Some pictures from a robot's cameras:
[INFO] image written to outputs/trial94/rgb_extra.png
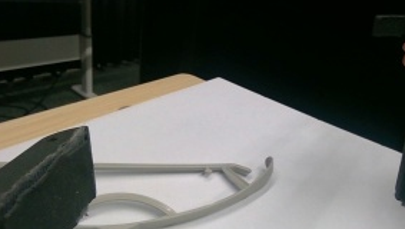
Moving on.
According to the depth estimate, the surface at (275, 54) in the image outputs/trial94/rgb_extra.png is 3 feet from the camera.
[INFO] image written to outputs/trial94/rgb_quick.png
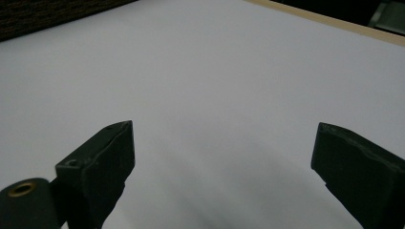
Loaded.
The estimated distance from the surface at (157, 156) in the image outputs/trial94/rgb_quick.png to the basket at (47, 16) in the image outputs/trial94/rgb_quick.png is 1 foot.
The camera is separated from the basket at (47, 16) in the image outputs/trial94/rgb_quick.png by 1 foot.
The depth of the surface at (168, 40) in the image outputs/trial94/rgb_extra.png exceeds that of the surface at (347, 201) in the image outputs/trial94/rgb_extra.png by 3 feet.
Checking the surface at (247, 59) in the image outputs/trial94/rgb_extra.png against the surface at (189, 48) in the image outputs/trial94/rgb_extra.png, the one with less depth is the surface at (247, 59) in the image outputs/trial94/rgb_extra.png.
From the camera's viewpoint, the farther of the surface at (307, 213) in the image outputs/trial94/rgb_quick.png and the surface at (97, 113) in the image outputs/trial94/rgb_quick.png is the surface at (97, 113) in the image outputs/trial94/rgb_quick.png.
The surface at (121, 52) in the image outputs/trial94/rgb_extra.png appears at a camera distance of 8 feet.
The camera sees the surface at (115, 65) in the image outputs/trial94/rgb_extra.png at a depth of 8 feet.
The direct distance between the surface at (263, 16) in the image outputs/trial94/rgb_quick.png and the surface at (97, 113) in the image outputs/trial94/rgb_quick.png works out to 1 foot.
